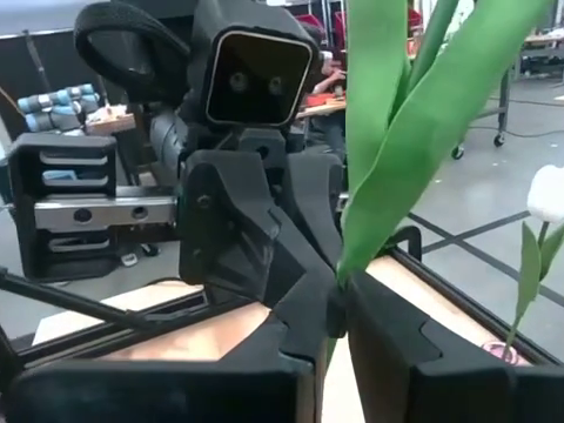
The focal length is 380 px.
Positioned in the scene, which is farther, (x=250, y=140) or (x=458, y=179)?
(x=458, y=179)

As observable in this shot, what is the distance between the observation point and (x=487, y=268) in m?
2.073

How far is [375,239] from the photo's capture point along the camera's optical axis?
10.0cm

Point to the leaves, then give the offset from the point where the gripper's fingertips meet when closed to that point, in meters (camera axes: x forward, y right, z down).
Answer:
[363,230], offset (-0.009, 0.006, -0.014)

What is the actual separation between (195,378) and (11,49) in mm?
5286

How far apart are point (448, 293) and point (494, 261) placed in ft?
5.636

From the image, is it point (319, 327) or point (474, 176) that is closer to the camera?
point (319, 327)

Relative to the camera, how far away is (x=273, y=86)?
175 millimetres

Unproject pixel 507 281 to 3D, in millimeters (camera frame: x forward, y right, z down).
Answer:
(1945, 1187, 369)

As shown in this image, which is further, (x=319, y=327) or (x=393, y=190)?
(x=393, y=190)

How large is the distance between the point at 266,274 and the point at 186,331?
62.0cm

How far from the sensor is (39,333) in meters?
0.765

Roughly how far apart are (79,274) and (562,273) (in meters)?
2.361

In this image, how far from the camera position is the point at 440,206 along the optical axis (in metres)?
2.810

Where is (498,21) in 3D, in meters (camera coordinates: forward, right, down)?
(0.077, 0.045, -0.039)

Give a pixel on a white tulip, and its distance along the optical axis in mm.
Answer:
[551,194], 311 mm

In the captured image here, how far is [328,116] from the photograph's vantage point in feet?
11.574

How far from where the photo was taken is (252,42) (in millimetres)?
158

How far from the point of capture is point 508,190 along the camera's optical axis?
9.312 feet
